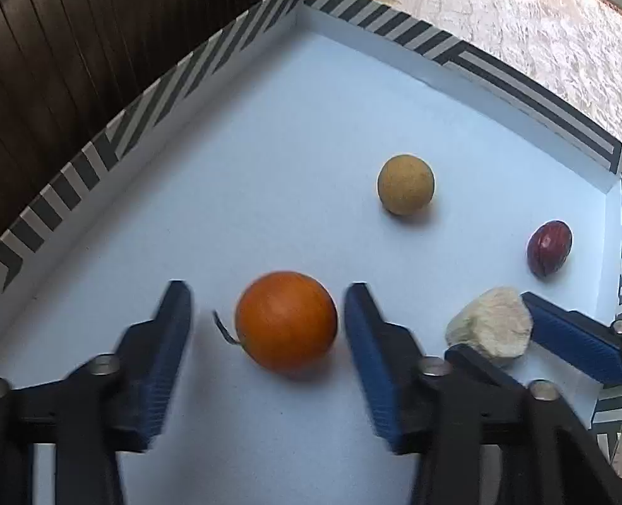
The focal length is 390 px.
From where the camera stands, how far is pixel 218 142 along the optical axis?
0.169m

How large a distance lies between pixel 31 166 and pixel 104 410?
23.5cm

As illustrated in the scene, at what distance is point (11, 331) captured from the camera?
0.121m

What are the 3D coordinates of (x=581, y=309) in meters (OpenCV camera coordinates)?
(0.134, 0.032, 0.157)

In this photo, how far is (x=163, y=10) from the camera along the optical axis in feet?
0.919

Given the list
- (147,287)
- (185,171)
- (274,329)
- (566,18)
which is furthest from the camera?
(566,18)

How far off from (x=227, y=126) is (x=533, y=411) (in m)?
0.165

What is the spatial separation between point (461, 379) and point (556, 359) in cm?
10.2

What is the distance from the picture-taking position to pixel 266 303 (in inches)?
4.37

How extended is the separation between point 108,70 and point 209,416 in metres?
0.271

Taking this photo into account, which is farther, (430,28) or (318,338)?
(430,28)

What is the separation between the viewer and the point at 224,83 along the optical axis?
17.5 centimetres

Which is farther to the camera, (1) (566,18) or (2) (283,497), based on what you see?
(1) (566,18)

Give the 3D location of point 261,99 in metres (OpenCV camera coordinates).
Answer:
(-0.024, -0.076, 0.182)

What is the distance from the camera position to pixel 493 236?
166 millimetres

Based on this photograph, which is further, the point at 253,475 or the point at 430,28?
the point at 430,28

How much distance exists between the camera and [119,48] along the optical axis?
25.4 cm

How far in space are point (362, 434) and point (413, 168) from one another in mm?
102

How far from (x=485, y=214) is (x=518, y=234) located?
2.0 cm

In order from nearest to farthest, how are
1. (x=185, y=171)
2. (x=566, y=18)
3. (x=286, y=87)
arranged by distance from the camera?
(x=185, y=171) < (x=286, y=87) < (x=566, y=18)

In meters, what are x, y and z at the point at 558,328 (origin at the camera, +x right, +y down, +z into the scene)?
(0.094, 0.031, 0.124)

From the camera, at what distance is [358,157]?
0.573 ft

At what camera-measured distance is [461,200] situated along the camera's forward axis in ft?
0.565
